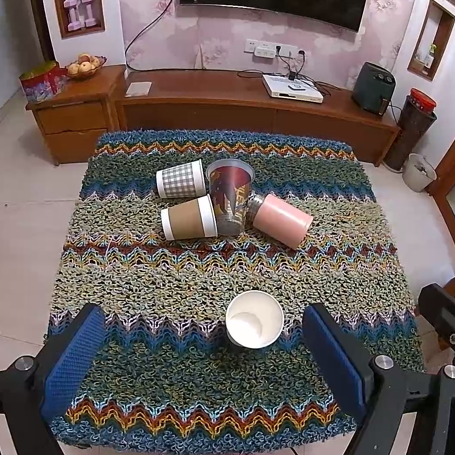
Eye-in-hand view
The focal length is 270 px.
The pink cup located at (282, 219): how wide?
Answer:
The pink cup located at (282, 219) measures 6.6cm across.
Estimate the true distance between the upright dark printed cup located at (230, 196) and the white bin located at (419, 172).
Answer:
In the real scene, the upright dark printed cup located at (230, 196) and the white bin located at (419, 172) are separated by 175.3cm, point to point.
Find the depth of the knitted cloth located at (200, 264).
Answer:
From where the picture was taken, the knitted cloth located at (200, 264) is about 44.0cm away.
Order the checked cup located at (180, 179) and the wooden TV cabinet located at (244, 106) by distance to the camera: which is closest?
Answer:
Between the checked cup located at (180, 179) and the wooden TV cabinet located at (244, 106), the one closer to the camera is the checked cup.
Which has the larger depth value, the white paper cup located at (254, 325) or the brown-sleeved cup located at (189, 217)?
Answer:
Between the brown-sleeved cup located at (189, 217) and the white paper cup located at (254, 325), the one that lies farther from the camera is the brown-sleeved cup.
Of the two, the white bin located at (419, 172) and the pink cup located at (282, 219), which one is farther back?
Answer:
Of the white bin located at (419, 172) and the pink cup located at (282, 219), the one farther from the camera is the white bin.
